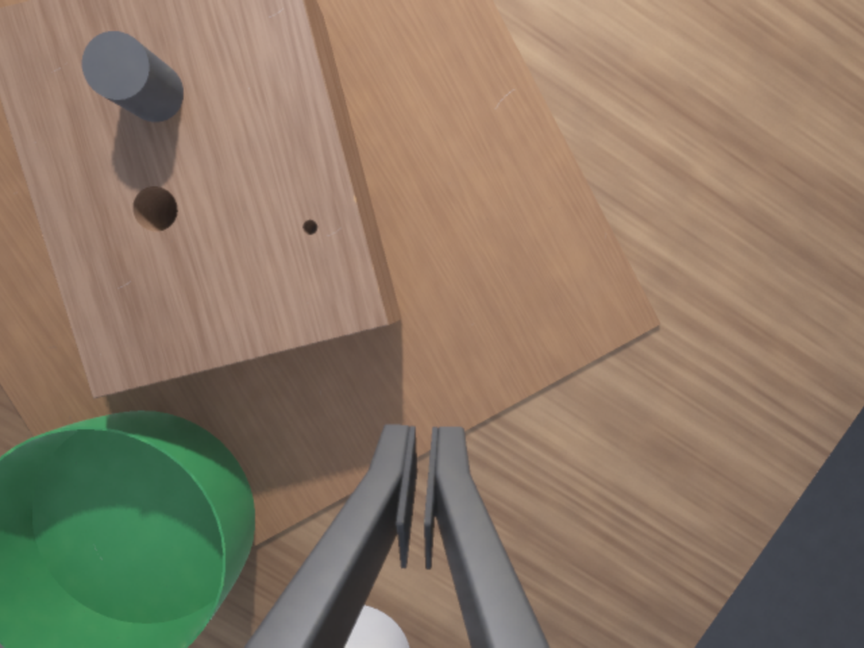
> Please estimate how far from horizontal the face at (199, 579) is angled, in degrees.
0
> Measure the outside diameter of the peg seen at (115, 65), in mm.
24
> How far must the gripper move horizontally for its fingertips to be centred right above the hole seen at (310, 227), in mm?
94
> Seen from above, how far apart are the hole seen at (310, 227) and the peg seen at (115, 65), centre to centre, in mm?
83
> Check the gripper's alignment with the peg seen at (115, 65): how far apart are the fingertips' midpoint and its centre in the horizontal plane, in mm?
175
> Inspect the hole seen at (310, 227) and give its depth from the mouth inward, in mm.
12
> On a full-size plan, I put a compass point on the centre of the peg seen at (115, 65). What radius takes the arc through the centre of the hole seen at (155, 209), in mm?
47
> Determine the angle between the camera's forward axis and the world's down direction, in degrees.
4
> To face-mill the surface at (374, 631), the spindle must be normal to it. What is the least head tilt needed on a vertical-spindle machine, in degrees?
88
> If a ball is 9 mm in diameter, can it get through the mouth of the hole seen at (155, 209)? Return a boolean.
true
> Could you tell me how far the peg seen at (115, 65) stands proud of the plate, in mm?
21
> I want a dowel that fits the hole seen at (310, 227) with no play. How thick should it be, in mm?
6
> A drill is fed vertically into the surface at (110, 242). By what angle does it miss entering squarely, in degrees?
0
